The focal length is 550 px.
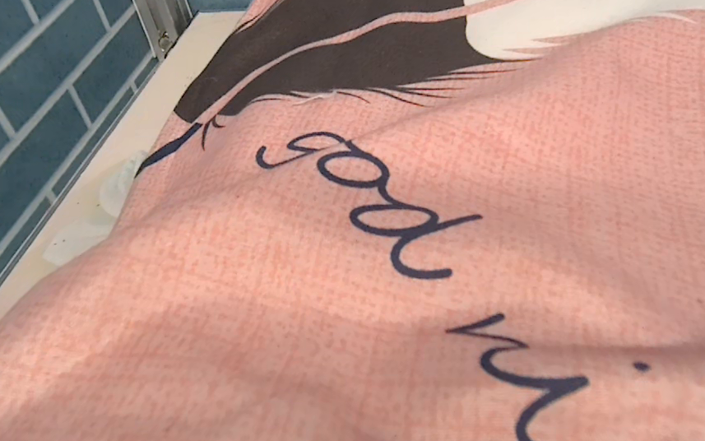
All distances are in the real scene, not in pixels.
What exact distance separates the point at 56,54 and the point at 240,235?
0.330 m

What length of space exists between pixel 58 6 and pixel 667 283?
0.409 meters

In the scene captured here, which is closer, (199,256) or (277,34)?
(199,256)

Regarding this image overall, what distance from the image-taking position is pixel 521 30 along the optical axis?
180 mm

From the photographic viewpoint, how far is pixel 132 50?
457mm

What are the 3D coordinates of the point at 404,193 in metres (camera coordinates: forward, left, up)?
(0.144, -0.013, 0.007)

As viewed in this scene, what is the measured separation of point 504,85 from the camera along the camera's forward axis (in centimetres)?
16.3

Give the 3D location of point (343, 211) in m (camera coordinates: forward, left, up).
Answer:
(0.141, 0.003, 0.002)

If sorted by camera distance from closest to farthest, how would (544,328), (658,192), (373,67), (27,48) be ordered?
(544,328), (658,192), (373,67), (27,48)

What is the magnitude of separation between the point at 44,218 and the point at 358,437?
0.262 meters

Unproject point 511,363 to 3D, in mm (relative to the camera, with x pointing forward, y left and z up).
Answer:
(110, -30, -25)

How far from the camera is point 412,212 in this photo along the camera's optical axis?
139 mm

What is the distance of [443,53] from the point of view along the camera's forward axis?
0.599 feet

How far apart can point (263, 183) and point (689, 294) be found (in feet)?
0.335

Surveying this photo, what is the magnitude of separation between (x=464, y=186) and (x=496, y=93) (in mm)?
33

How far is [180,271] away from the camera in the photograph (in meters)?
0.131

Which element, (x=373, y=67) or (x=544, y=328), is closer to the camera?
(x=544, y=328)

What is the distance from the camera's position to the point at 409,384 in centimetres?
11.0

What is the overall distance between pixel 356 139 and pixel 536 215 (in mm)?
54

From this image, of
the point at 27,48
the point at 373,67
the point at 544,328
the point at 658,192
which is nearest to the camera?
the point at 544,328

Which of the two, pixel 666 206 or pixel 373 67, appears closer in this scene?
pixel 666 206

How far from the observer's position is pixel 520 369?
109mm

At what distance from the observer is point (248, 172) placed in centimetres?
16.0
